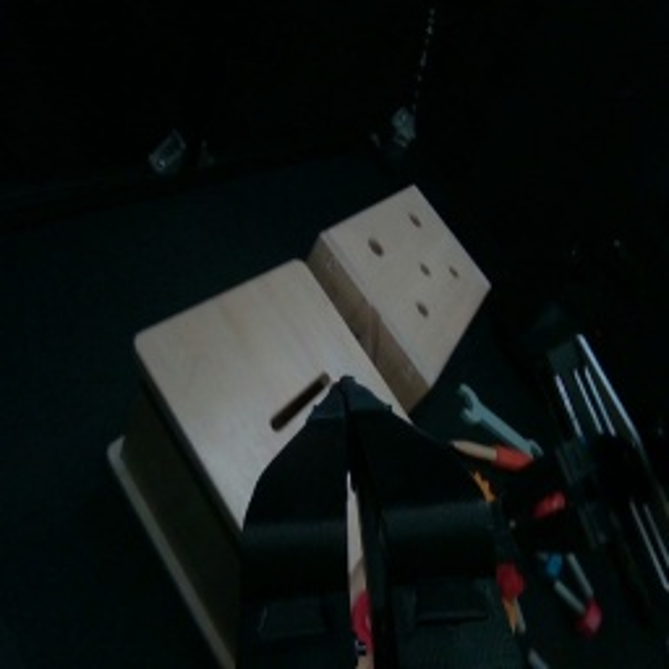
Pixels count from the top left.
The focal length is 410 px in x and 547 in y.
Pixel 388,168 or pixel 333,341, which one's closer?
pixel 333,341
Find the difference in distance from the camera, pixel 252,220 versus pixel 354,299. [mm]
140 millimetres
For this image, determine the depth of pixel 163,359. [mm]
217 millimetres
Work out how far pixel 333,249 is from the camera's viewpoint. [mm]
326 millimetres
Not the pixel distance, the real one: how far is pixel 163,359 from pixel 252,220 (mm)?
273 millimetres
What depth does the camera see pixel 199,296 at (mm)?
382 millimetres
